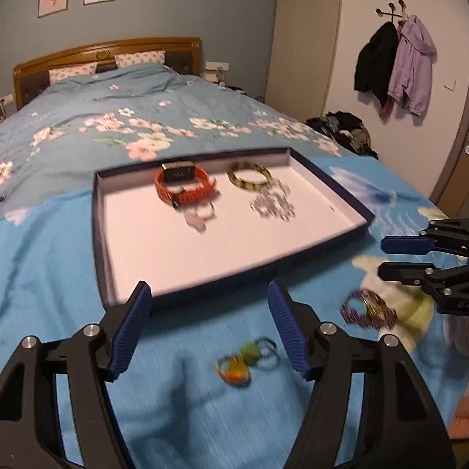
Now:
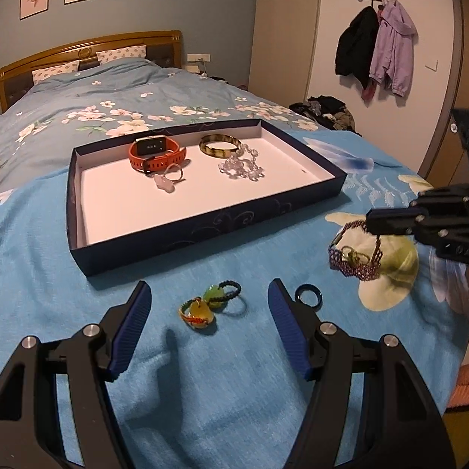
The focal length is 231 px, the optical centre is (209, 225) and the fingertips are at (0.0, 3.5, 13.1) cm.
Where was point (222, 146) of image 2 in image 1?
[251, 178]
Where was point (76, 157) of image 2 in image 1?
[98, 181]
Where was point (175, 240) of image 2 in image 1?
[209, 287]
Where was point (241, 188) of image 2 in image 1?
[273, 229]
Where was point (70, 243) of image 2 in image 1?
[101, 293]
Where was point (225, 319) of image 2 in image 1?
[259, 373]
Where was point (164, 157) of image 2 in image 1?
[195, 190]
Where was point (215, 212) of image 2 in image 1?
[250, 260]
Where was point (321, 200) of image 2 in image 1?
[348, 242]
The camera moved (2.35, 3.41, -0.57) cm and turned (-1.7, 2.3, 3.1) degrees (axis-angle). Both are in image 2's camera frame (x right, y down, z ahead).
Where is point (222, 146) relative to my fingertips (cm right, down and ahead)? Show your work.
Same point in image 1: (251, 178)
Lens distortion: too large to triangulate
Depth ~ 32.6 cm
Right of the camera ~ 1.9 cm
Down from the camera ~ -11.6 cm
From the fingertips = (right, down, depth) - fingertips = (1.9, -11.6, 32.6) - (0.0, 3.5, 13.1) = (1.9, -15.1, 19.5) cm
Between the fingers? no
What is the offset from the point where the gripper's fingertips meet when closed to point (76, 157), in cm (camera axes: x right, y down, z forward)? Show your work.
Same point in image 1: (98, 181)
Lens distortion: too large to triangulate
Depth ~ 25.6 cm
Right of the camera ~ -17.3 cm
Down from the camera ~ -8.9 cm
From the fingertips = (right, down, depth) - fingertips = (-17.3, -8.9, 25.6) - (0.0, 3.5, 13.1) = (-17.3, -12.4, 12.5) cm
Between the fingers? no
